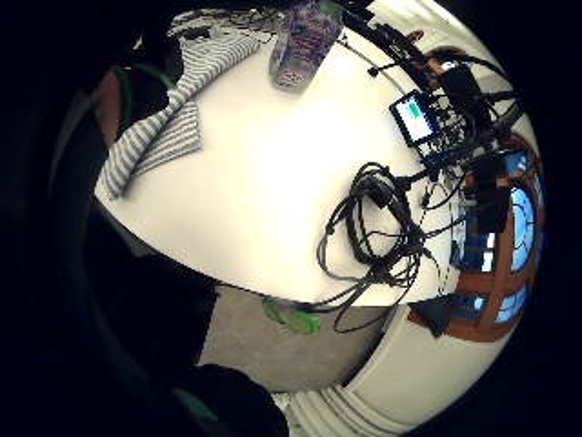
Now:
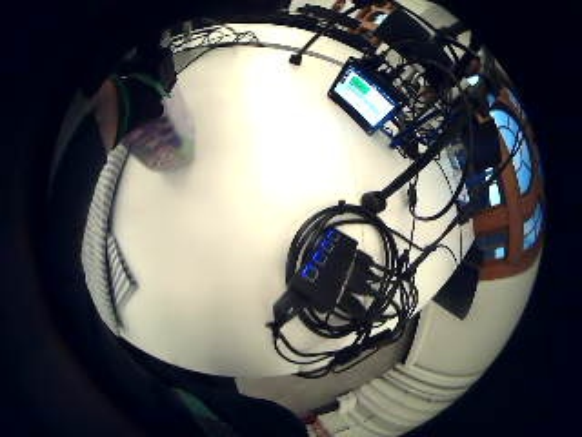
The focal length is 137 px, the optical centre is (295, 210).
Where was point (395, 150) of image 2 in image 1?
[422, 165]
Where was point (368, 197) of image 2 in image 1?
[400, 179]
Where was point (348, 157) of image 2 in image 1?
[392, 150]
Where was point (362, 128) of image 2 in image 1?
[405, 139]
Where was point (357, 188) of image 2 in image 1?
[393, 170]
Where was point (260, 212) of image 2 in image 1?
[338, 147]
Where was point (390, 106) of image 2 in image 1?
[429, 131]
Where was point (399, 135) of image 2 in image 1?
[428, 156]
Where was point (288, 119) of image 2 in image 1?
[364, 108]
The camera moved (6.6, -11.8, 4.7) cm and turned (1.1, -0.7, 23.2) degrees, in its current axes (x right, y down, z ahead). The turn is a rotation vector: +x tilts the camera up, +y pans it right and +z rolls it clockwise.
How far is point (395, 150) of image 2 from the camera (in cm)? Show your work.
In image 1: (422, 165)
Lens distortion: too large to triangulate
Depth ≈ 22.8 cm
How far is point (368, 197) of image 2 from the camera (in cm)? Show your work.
In image 1: (400, 179)
Lens distortion: too large to triangulate
Depth ≈ 17.7 cm
